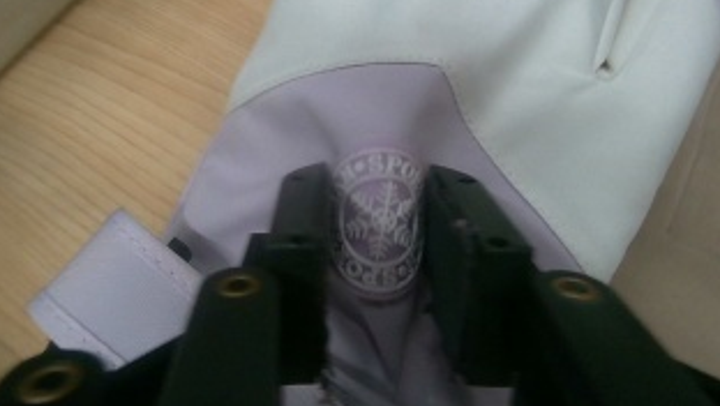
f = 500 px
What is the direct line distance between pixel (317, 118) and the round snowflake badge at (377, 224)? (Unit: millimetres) 36 millimetres
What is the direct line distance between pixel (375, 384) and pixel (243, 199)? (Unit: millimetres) 52 millimetres
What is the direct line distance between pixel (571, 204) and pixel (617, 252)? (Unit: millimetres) 17 millimetres
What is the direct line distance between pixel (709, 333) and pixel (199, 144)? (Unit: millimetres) 172 millimetres
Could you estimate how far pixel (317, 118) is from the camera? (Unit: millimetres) 125 millimetres
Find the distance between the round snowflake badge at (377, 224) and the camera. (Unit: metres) 0.103 metres
